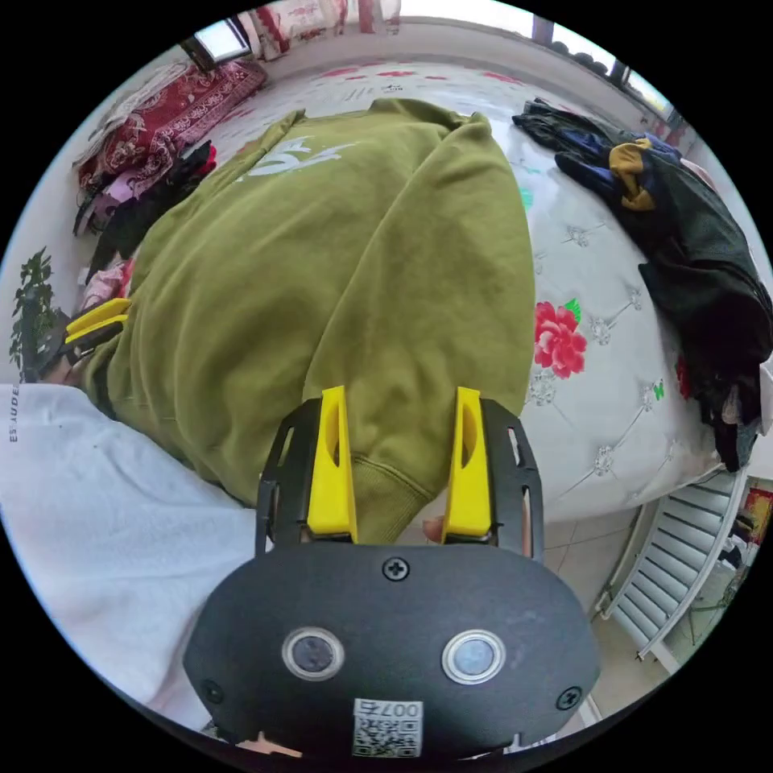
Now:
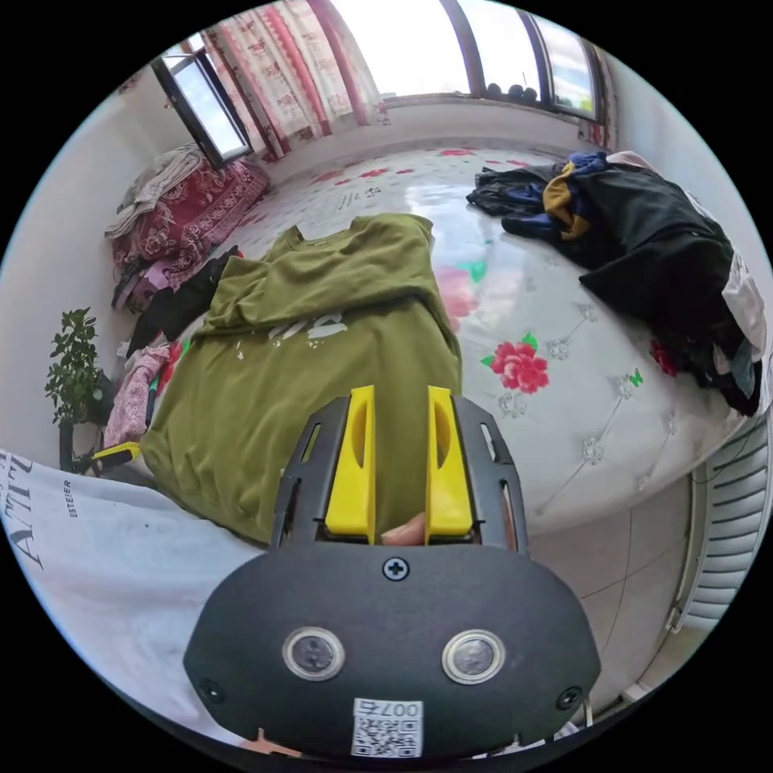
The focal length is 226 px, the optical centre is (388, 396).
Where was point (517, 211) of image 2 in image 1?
[573, 153]
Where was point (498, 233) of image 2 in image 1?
[547, 166]
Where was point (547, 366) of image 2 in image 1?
[585, 348]
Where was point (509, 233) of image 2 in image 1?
[560, 171]
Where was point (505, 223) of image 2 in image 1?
[558, 159]
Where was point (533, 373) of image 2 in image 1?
[570, 352]
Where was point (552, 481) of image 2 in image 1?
[557, 486]
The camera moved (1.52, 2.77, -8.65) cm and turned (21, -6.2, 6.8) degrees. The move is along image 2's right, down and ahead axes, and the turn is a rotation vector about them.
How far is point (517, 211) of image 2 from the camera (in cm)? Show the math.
Same point in image 1: (573, 153)
Lens distortion: too large to triangulate
Depth ≈ 39.0 cm
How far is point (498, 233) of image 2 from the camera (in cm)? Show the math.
Same point in image 1: (547, 166)
Lens distortion: too large to triangulate
Depth ≈ 39.2 cm
